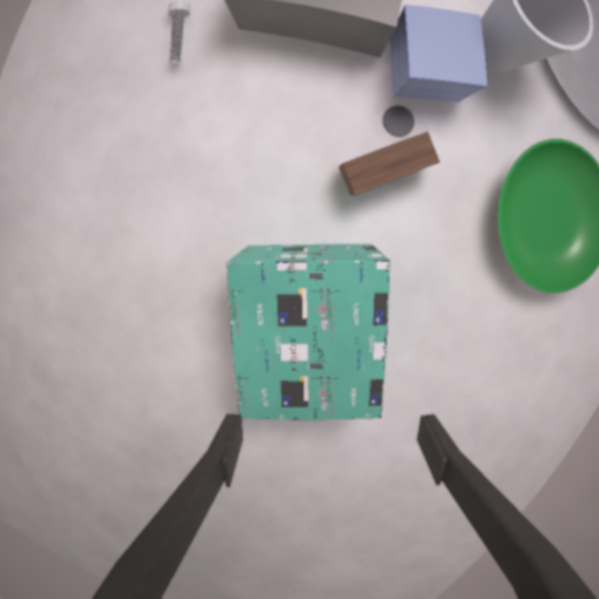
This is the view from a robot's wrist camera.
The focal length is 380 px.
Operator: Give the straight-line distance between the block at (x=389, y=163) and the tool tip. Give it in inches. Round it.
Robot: Roughly 7 in.
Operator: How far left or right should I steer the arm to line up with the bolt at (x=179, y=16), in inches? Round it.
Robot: Close to 4 in to the left.
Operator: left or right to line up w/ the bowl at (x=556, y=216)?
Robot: From what I can see, right.
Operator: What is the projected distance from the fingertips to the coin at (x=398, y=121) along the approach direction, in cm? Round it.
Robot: 16 cm in the pointing direction.
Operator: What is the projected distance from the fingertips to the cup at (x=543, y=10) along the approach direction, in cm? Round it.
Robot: Estimated 10 cm.
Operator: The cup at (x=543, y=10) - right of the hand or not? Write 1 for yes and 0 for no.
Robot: 1
